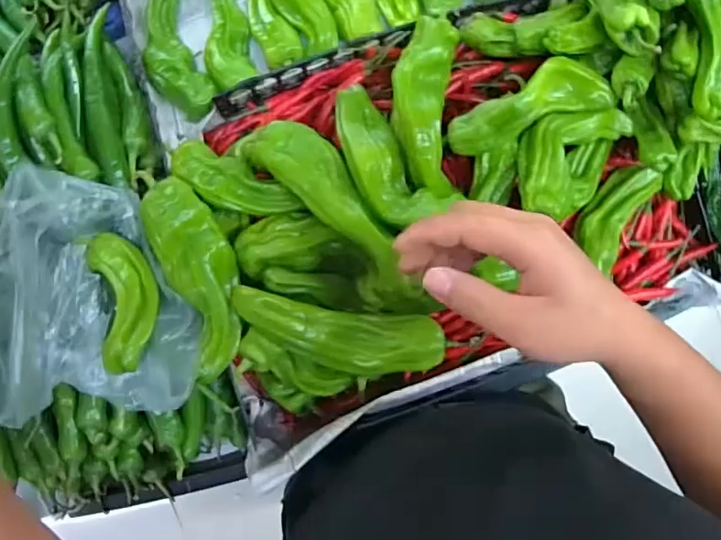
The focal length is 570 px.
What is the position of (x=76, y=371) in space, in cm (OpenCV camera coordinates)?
(-24.5, 9.1, 44.1)

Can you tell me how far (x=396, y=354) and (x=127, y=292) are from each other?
0.774 feet

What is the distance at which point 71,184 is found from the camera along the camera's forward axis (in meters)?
0.418

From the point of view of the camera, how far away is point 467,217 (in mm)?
298

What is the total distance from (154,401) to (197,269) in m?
0.120

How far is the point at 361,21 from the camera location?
545mm

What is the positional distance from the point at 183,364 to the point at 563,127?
1.206ft

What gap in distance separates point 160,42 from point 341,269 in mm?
319

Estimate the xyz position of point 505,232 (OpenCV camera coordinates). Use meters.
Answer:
(0.077, -0.020, 0.291)

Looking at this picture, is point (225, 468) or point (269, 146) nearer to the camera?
point (269, 146)

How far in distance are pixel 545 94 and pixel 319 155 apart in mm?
189

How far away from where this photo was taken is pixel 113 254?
45.5 cm

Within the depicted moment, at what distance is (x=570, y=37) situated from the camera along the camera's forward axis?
42.5cm

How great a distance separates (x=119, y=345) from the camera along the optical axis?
17.06 inches

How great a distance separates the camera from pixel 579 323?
0.291 meters

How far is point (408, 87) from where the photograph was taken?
1.444 ft

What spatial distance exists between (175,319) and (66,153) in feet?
0.591

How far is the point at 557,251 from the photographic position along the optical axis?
0.286 metres

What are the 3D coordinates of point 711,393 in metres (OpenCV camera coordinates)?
(0.218, 0.081, 0.298)
